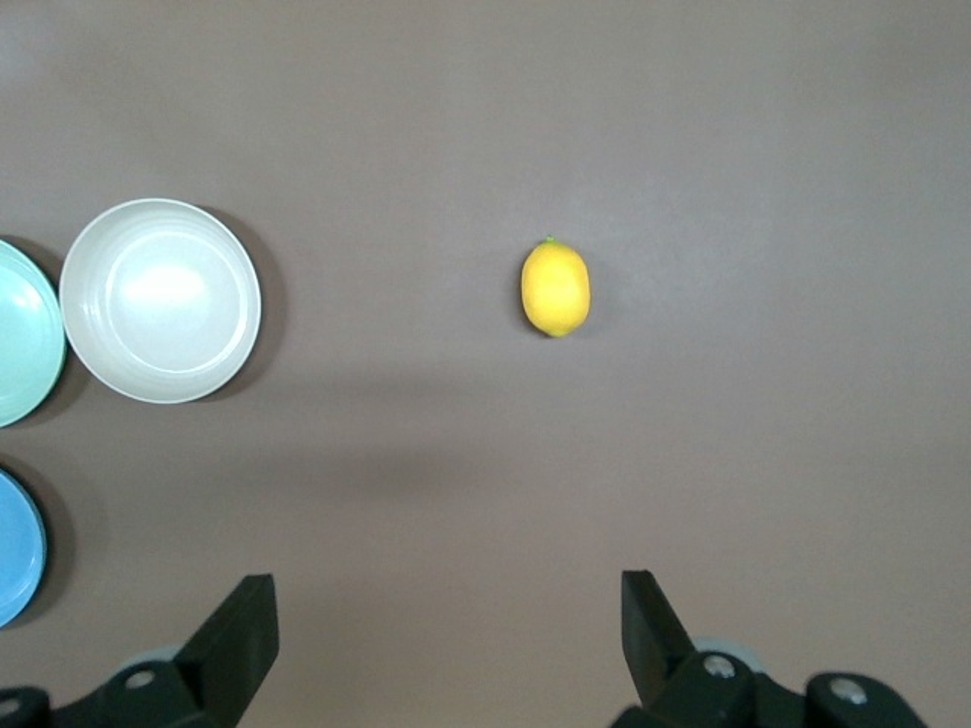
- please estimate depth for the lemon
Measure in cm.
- Estimated at 51.4 cm.
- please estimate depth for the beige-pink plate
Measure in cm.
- Estimated at 57.4 cm.
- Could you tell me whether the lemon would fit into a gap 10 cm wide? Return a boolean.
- True
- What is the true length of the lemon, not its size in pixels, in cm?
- around 8.7 cm
